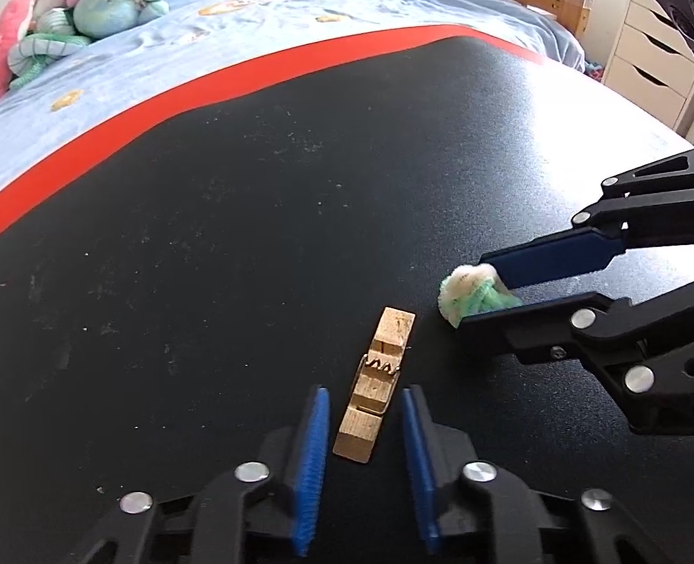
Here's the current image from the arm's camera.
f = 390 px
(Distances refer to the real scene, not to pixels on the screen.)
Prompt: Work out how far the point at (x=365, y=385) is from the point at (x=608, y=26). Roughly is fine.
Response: Estimated: 220 centimeters.

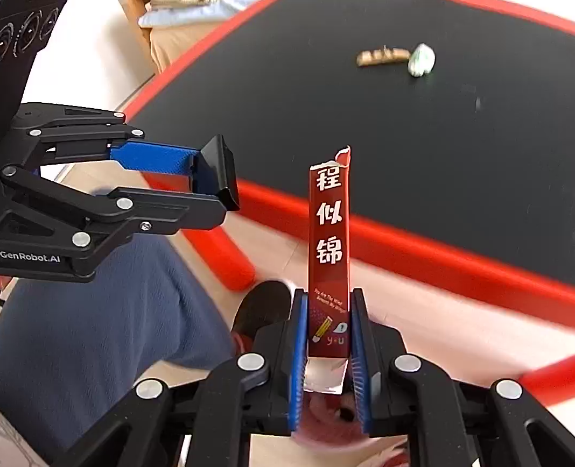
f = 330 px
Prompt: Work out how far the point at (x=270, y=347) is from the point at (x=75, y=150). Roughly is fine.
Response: Estimated: 15 centimeters.

